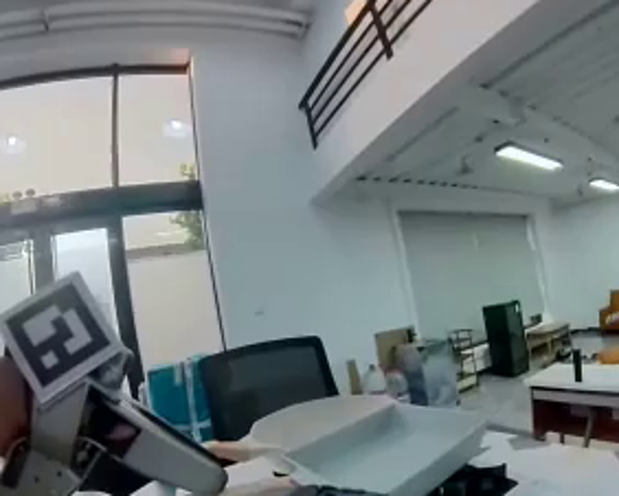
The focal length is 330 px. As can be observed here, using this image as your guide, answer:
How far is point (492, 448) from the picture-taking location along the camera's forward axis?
0.48 m

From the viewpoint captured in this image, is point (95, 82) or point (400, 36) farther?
point (95, 82)

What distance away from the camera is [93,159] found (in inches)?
137.20

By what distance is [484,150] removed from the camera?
3604mm

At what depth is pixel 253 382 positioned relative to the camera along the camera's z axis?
110.3cm

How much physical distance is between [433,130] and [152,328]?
348.5 cm

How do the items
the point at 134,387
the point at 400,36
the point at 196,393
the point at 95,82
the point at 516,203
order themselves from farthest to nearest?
the point at 516,203 > the point at 95,82 > the point at 134,387 > the point at 400,36 > the point at 196,393

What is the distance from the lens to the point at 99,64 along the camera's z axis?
3.75 m

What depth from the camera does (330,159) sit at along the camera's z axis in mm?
3443

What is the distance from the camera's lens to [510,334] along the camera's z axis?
388.9 centimetres

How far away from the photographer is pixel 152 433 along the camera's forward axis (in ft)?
0.63

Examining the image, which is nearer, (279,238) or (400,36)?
(400,36)

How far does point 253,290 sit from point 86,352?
11.006 ft

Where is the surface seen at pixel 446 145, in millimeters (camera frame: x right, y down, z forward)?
(1463, -1145, 3483)

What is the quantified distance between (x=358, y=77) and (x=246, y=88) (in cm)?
158.8

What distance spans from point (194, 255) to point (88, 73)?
2.81m

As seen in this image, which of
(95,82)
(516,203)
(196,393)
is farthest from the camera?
(516,203)

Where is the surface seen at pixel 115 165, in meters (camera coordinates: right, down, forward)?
(-2.192, -1.009, 3.557)

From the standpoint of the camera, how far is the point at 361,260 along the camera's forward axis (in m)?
3.98

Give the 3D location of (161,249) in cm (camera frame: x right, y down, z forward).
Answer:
(-163.1, -2.8, 353.3)

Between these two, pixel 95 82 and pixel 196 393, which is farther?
pixel 95 82

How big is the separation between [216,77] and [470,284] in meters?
4.38

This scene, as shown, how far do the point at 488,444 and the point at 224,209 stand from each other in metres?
3.44
